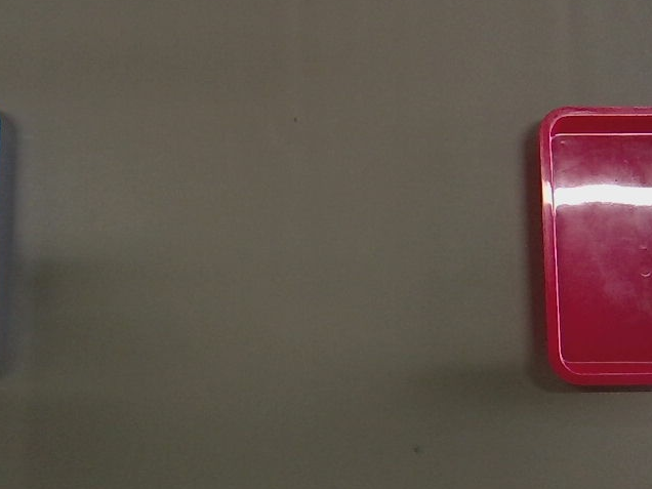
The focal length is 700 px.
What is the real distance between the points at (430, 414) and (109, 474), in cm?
38.9
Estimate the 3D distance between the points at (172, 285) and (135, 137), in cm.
19.2
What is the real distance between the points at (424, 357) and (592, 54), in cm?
43.8
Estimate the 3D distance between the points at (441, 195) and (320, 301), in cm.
20.1
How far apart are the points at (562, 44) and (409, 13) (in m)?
0.196
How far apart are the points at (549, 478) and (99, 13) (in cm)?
79.6
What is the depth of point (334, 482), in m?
0.830
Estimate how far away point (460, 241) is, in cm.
85.9
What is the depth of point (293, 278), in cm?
85.2
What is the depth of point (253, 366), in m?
0.844
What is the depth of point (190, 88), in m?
0.883
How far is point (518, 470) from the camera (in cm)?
83.6
